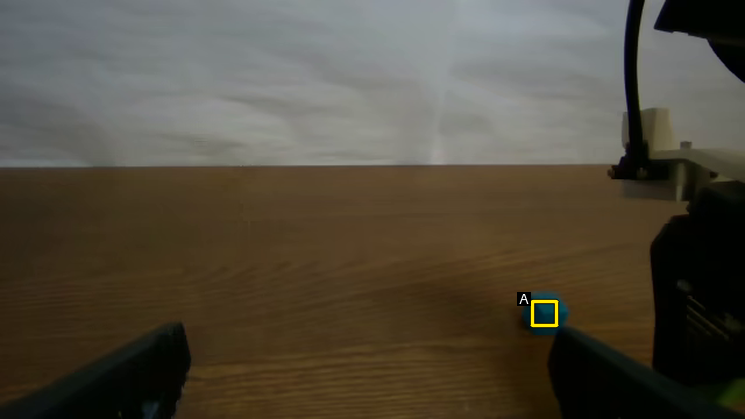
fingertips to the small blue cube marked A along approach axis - 19.4 centimeters
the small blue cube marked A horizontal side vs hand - Right
